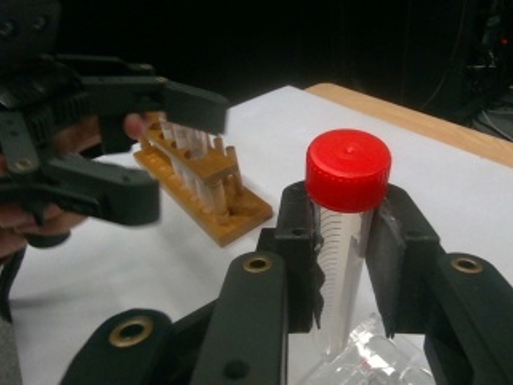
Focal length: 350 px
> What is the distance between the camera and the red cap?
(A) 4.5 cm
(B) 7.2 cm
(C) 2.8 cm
B
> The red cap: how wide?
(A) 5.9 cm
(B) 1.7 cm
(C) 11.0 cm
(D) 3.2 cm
B
